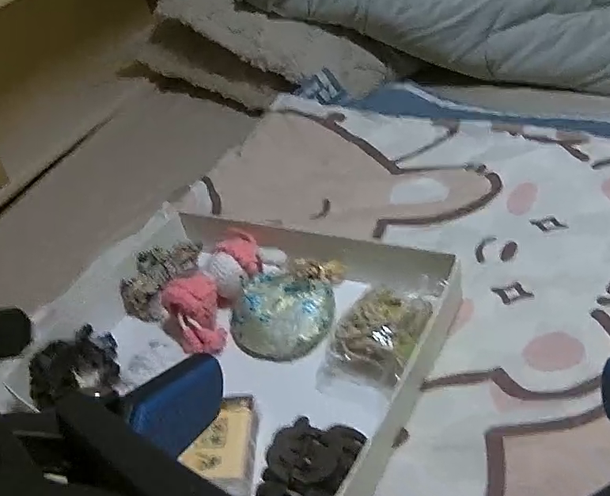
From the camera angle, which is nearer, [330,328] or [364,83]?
[330,328]

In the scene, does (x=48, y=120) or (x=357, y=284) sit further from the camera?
(x=48, y=120)

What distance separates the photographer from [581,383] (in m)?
0.38

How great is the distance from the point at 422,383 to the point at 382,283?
11.9 cm

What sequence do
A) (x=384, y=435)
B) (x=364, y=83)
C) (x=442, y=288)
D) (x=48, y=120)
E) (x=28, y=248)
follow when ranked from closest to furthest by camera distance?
(x=384, y=435) < (x=442, y=288) < (x=28, y=248) < (x=364, y=83) < (x=48, y=120)

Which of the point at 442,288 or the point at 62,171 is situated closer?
the point at 442,288

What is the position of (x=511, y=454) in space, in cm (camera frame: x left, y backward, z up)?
(-13.0, -35.4, -13.8)

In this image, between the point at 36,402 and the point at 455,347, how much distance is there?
352mm

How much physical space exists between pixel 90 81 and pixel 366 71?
1.934 ft

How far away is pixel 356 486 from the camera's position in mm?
338

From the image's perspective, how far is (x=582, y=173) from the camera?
0.57 metres

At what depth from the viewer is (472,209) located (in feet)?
1.90

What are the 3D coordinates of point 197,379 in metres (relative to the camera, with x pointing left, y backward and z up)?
(0.023, -0.121, -0.027)

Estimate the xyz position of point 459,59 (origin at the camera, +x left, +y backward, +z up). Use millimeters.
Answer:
(-220, -811, 276)

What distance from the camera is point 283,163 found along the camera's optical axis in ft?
2.37

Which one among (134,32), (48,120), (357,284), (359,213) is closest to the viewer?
(357,284)

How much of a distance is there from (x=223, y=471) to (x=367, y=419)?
0.11m

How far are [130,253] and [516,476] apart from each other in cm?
41.4

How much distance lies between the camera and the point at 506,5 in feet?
2.52

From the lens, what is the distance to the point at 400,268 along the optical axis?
1.656 ft

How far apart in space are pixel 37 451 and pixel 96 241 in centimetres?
66.8

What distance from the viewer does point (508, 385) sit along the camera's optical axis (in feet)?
1.31

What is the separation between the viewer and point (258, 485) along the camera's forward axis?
358 mm
